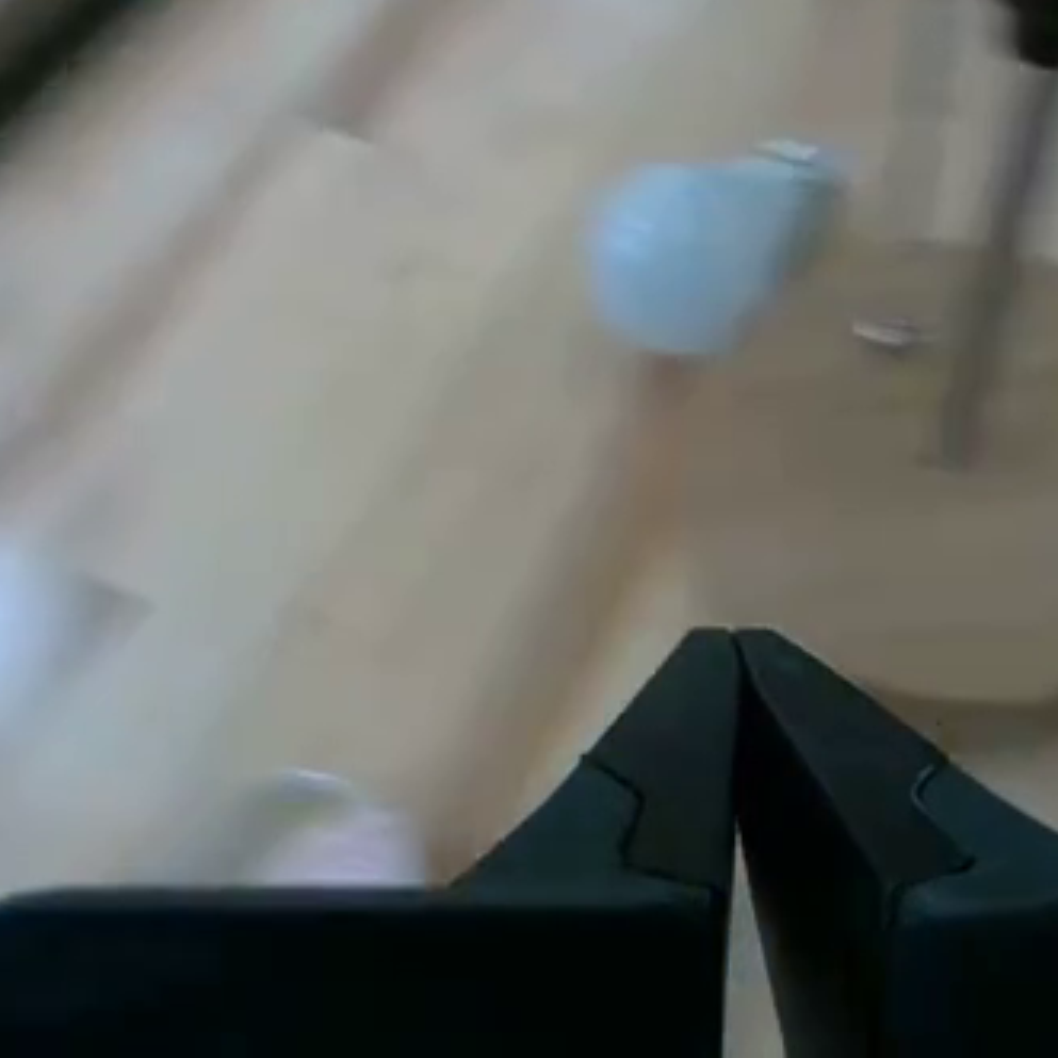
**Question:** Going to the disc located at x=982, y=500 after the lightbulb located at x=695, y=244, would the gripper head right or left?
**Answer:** Right

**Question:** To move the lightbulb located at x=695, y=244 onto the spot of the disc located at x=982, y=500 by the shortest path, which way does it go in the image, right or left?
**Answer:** Right

